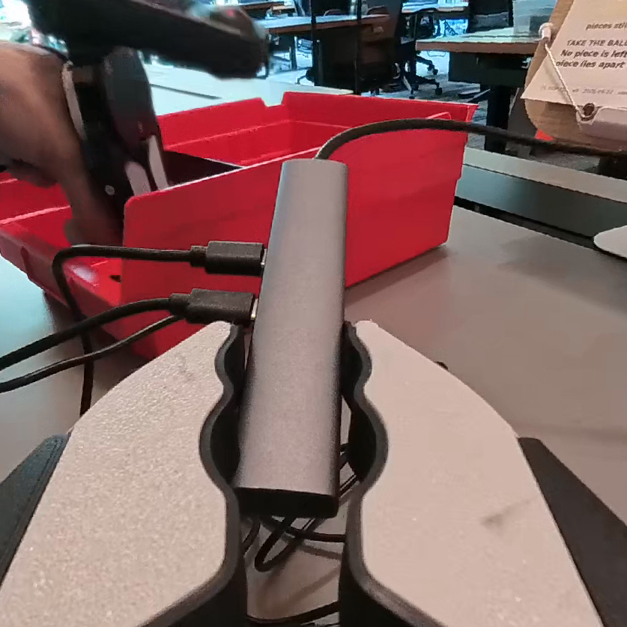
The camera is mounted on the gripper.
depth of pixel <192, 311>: 0.147 metres
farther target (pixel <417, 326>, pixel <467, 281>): pixel <467, 281>
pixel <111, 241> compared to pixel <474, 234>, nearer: pixel <111, 241>
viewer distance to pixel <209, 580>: 0.069 metres
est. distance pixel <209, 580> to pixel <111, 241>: 0.338 metres
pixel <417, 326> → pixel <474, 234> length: 0.171 metres
